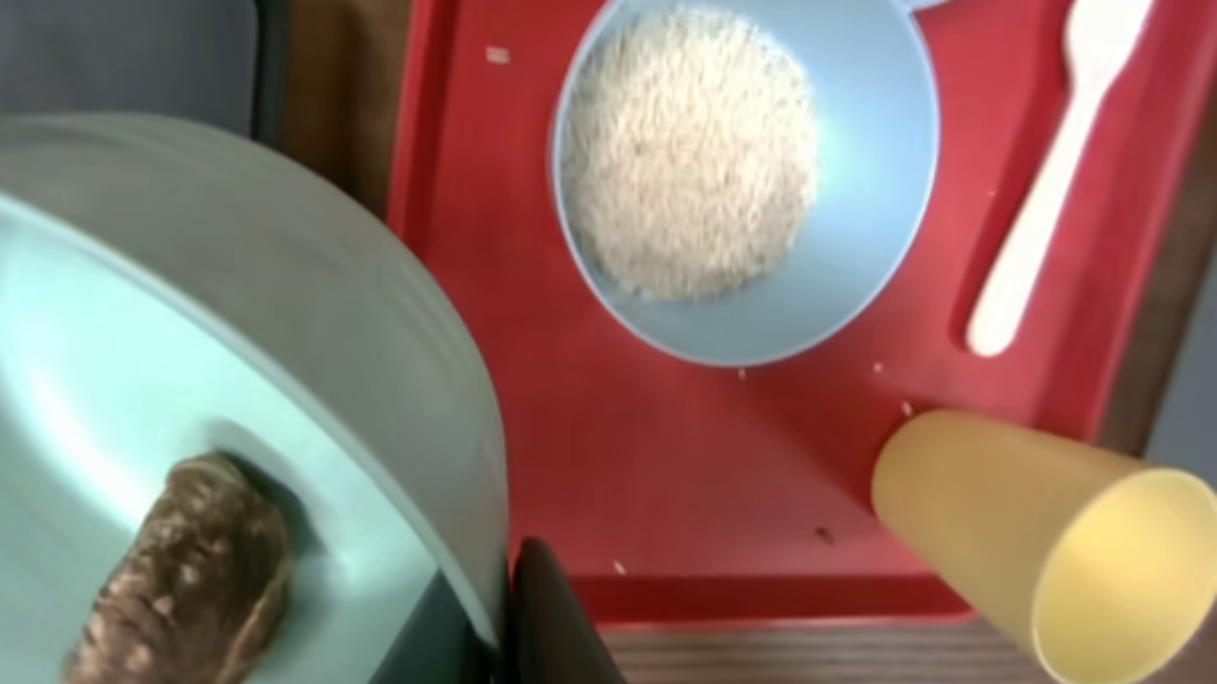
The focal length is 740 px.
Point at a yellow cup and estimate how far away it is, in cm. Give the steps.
Position in the image: (1090, 550)
Endpoints: (1016, 642), (1072, 440)
Apparent size = √((1072 - 1016)² + (642 - 440)²) = 210 px
True size ≈ 6.7 cm
Depth = focal length × true size / apparent size = 740 × 6.7 / 210 = 23.6 cm
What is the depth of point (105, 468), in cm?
13.9
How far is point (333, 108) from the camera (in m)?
0.223
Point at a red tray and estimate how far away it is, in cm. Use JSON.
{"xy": [691, 468], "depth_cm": 27.8}
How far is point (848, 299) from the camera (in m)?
0.238
